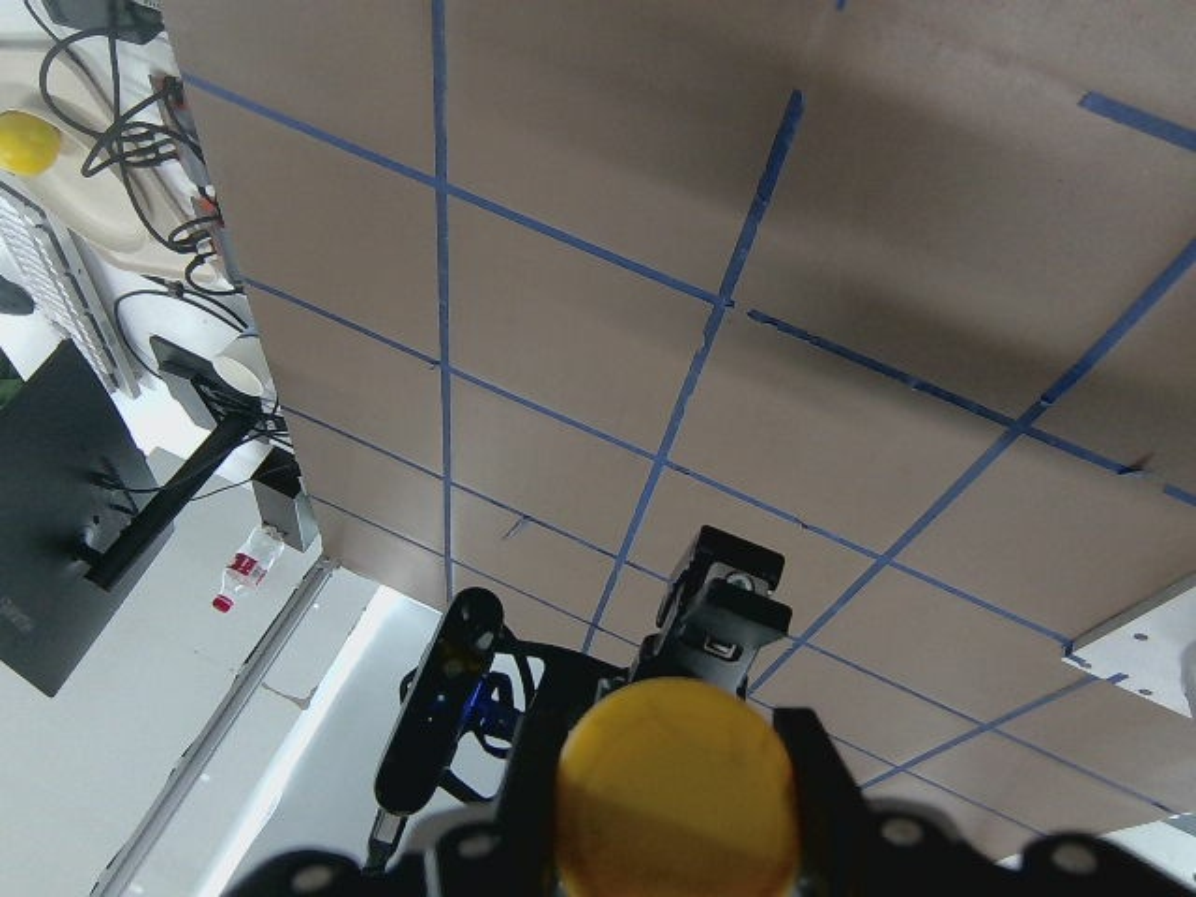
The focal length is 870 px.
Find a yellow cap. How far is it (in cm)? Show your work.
Location: (675, 776)
Edges: (557, 787), (793, 787)
Span in the image = 793 - 557 = 236 px
Actual span ≈ 3.6 cm
Distance from the camera = focal length * actual span / span in the image = 870 * 3.6 / 236 = 13.3 cm
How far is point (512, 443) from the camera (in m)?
0.953
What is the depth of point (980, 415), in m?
0.649
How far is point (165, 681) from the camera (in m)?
2.425
